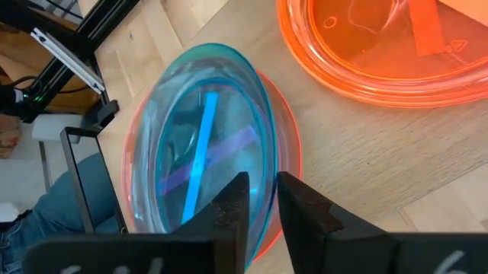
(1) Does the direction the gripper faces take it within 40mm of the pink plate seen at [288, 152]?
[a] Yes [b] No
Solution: a
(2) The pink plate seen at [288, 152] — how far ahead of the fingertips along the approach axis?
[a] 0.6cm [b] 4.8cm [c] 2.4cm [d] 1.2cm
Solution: b
